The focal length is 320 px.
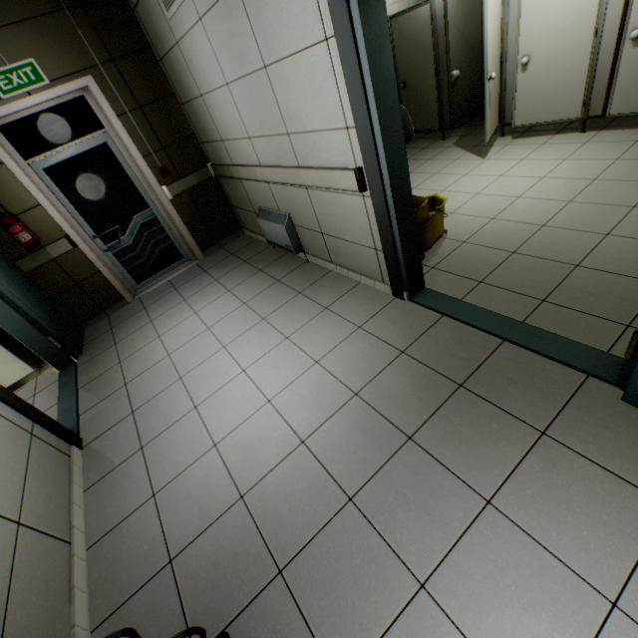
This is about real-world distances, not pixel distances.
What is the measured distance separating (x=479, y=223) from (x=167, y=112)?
14.0 ft

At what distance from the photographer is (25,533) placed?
1.80m

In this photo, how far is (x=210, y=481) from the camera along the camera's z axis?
7.11 ft

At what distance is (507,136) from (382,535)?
5.89 m

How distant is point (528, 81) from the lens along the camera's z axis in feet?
14.1

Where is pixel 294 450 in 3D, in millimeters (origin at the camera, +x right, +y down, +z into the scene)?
(-164, 881, 2145)

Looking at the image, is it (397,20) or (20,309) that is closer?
(20,309)

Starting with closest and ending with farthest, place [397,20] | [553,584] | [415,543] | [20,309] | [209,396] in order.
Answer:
[553,584] < [415,543] < [209,396] < [20,309] < [397,20]

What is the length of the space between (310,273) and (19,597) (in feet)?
10.7

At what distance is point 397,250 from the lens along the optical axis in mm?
2596

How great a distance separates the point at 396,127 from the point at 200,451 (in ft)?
8.70

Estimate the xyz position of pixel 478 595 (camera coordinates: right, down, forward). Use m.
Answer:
(0.68, 1.18, 1.36)

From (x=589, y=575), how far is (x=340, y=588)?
3.45 ft

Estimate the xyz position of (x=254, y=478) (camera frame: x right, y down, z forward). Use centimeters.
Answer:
(-42, 104, 208)

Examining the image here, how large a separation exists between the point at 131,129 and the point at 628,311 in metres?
5.50

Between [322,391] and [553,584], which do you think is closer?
[553,584]

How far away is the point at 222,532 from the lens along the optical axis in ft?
6.21

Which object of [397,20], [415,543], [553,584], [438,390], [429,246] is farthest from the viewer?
[397,20]

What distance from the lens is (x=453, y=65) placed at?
17.5 feet

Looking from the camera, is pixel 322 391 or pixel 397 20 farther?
pixel 397 20

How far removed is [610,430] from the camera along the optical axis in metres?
1.65

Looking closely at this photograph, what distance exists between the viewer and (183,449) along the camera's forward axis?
96.5 inches

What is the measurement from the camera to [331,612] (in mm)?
1469
